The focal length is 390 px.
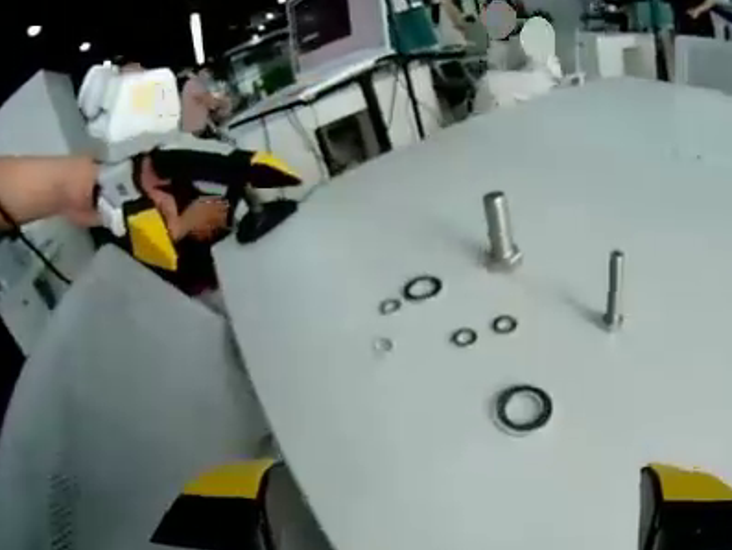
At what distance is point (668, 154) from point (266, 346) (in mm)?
544

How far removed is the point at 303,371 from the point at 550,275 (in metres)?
0.211

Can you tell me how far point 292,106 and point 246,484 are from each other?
656 mm

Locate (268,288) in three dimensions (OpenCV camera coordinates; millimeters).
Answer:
(-110, 14, 432)

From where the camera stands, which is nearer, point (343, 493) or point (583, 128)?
point (343, 493)

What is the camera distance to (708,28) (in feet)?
6.200

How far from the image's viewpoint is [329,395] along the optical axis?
0.889 ft

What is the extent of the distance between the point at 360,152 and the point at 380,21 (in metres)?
2.161

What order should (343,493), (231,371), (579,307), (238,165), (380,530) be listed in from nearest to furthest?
(380,530) → (343,493) → (579,307) → (238,165) → (231,371)

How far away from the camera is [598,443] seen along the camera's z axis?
166 millimetres

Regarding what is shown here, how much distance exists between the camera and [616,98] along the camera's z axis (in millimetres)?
661

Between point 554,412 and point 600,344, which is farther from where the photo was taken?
point 600,344

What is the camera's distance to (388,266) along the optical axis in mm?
380

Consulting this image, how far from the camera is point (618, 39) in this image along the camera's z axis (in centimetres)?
238.6

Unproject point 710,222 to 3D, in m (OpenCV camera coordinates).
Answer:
(0.320, -0.058, 0.263)

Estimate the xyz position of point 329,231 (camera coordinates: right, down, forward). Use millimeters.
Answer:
(-47, -55, 495)

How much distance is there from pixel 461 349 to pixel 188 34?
16.833 ft

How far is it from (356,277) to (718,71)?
1.125 metres

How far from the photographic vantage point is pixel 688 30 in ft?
6.640

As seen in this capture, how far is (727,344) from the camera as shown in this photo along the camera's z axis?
0.554 feet

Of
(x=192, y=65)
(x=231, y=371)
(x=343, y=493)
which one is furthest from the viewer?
(x=192, y=65)

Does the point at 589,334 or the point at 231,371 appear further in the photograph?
the point at 231,371

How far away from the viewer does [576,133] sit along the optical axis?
1.751 feet
